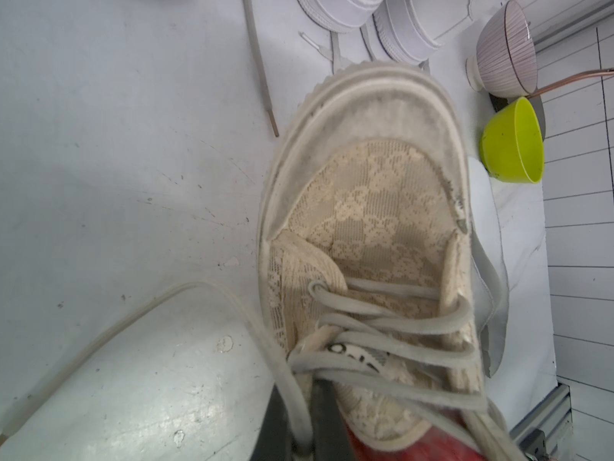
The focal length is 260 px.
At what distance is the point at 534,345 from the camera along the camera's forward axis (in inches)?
20.29

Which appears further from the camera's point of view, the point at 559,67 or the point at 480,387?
the point at 559,67

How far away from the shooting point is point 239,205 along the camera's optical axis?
168mm

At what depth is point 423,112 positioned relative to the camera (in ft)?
0.300

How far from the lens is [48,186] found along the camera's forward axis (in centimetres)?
11.2

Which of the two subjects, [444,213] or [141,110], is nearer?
[444,213]

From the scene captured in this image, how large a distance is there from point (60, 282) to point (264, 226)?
3.90 inches

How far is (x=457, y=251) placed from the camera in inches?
4.00

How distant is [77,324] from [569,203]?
32.49 inches

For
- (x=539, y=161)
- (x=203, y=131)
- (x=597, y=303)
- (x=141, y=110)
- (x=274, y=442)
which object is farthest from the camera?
(x=597, y=303)

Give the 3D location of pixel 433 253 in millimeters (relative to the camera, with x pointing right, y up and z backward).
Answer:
(51, -9, -109)

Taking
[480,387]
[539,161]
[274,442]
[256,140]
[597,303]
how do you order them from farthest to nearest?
[597,303]
[539,161]
[256,140]
[480,387]
[274,442]

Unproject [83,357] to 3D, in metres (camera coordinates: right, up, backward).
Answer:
(-0.105, -0.056, -0.116)

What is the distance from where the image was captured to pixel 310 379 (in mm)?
82

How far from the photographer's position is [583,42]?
578 millimetres

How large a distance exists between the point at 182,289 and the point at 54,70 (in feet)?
0.378

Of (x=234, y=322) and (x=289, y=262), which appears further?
(x=234, y=322)

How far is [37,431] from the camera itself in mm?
106

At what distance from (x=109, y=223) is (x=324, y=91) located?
119 millimetres

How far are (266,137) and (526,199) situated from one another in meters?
0.583

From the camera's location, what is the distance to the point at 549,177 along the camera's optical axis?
0.611 metres

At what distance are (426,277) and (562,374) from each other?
73.8 cm

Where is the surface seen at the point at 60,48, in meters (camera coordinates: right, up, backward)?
(-0.118, 0.081, -0.117)
